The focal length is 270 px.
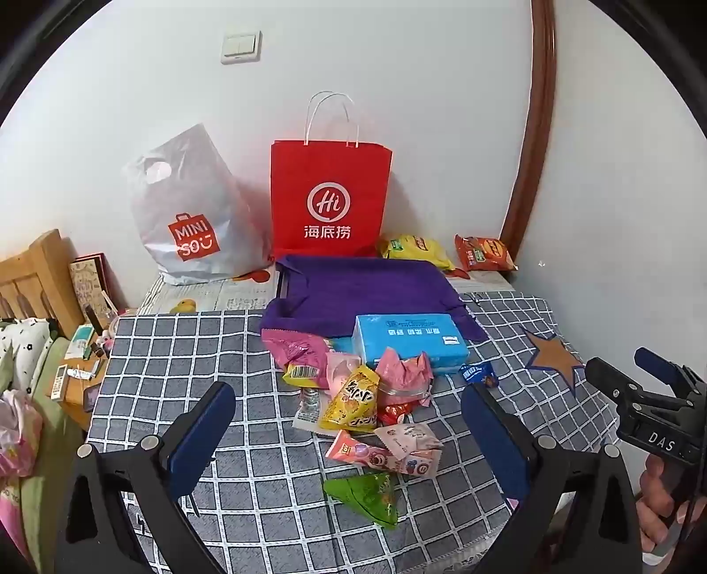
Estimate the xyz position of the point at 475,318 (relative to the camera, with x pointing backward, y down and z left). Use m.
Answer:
(-0.499, 0.022, -0.251)

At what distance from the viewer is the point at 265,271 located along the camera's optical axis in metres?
0.573

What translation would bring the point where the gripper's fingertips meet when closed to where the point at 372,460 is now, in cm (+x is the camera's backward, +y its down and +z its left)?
(-13.0, 13.2, -2.6)

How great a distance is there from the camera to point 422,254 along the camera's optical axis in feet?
2.062

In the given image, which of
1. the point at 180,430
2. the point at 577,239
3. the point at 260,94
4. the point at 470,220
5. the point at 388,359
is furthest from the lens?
the point at 470,220

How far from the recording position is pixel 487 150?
1.906 feet

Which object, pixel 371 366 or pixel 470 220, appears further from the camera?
pixel 470 220

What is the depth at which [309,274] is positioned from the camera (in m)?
0.564

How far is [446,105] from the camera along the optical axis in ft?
1.614

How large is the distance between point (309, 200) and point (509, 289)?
0.546m

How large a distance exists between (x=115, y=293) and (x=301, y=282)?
663 millimetres

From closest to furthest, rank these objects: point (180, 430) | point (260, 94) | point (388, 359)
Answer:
point (180, 430)
point (388, 359)
point (260, 94)

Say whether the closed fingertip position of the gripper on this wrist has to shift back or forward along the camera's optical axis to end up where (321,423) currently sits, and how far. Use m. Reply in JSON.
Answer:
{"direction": "forward", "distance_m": 0.160}

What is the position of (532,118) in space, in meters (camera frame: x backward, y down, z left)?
(-0.503, -0.542, -0.528)

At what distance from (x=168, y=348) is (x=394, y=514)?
39.9 centimetres

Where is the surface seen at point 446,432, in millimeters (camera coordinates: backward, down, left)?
(-308, 162, -127)

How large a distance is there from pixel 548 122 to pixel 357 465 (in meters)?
0.917

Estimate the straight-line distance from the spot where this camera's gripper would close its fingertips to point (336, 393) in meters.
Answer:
0.201

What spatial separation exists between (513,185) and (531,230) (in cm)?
14.9

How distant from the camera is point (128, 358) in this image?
33.2 centimetres

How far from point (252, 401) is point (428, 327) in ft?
0.876

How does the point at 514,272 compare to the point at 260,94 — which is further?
the point at 514,272

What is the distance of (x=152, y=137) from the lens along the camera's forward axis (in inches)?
16.25

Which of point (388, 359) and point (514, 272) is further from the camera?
point (514, 272)

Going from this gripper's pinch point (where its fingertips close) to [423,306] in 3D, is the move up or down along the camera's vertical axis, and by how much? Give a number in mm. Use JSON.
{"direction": "up", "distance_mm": 35}

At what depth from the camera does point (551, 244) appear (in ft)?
1.965

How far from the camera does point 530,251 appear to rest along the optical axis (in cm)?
68.5
